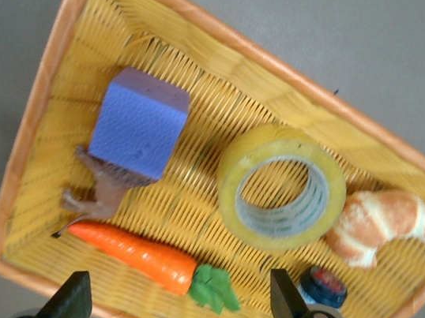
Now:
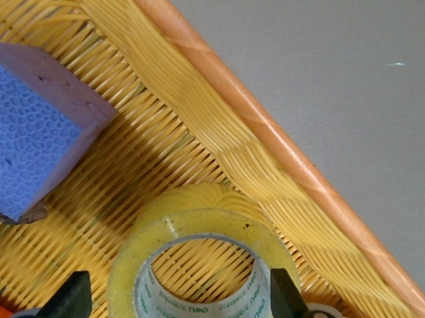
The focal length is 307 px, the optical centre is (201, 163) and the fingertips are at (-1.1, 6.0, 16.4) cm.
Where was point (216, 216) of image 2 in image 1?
[278, 145]
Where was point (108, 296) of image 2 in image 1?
[221, 212]
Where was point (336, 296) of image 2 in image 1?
[373, 180]
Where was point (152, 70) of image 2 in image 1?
[210, 60]
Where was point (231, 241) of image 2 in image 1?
[290, 159]
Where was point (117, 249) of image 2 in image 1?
[211, 185]
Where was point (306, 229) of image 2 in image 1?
[339, 138]
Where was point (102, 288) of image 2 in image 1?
[207, 214]
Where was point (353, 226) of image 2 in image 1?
[371, 127]
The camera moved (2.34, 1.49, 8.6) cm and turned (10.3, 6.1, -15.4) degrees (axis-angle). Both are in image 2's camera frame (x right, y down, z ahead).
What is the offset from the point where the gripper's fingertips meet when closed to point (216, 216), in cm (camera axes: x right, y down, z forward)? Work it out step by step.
In image 1: (278, 145)
Lens distortion: small
Without the rotation = (278, 145) rotated by (-10.3, -6.1, 15.4) degrees = (240, 216)
Shift in x = 240 - 216 = 24 px
Pixels from centre = 240 - 201 = 39 px
Depth = (focal length * move right - pixels from centre * move ahead) / shift = (307 * 2.34 - 39 * 8.6) / 24 = (718.38 - 335.4) / 24 = 382.98 / 24 = 16.0 cm
Right of the camera = (x - centre x) * depth / focal length = (216 - 201) * 16.0 / 307 = 0.8 cm
Down from the camera = (y - centre y) * depth / focal length = (216 - 163) * 16.0 / 307 = 2.8 cm
Offset = (right, down, depth) - fingertips = (0.8, 2.8, 16.0) - (-1.1, 6.0, 16.4) = (1.9, -3.2, -0.4) cm
Between the fingers? no
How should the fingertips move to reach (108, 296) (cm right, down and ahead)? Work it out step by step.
In image 1: (221, 212)
Lens distortion: small
Without the rotation = (221, 212) rotated by (-10.3, -6.1, 15.4) degrees = (167, 270)
Shift in x = 167 - 108 = 59 px
Pixels from centre = 167 - 201 = -34 px
Depth = (focal length * move right - pixels from centre * move ahead) / shift = (307 * 2.34 - (-34) * 8.6) / 59 = (718.38 - (-292.4)) / 59 = 1010.78 / 59 = 17.1 cm
Right of the camera = (x - centre x) * depth / focal length = (108 - 201) * 17.1 / 307 = -5.2 cm
Down from the camera = (y - centre y) * depth / focal length = (296 - 163) * 17.1 / 307 = 7.4 cm
Offset = (right, down, depth) - fingertips = (-5.2, 7.4, 17.1) - (-1.1, 6.0, 16.4) = (-4.1, 1.4, 0.7) cm
Between the fingers? maybe
